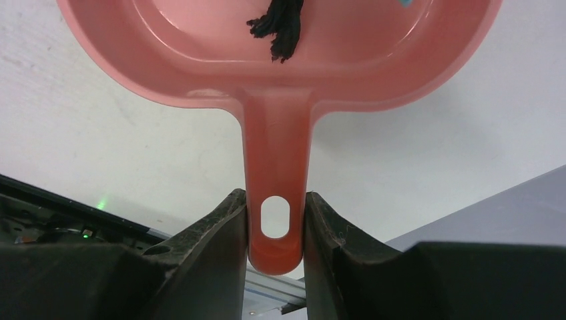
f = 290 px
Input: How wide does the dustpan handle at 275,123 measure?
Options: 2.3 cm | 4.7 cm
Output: 2.3 cm
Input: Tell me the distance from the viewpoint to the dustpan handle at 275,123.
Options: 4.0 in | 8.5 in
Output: 4.0 in
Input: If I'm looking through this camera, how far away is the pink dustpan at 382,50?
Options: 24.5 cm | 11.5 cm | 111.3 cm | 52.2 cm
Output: 11.5 cm
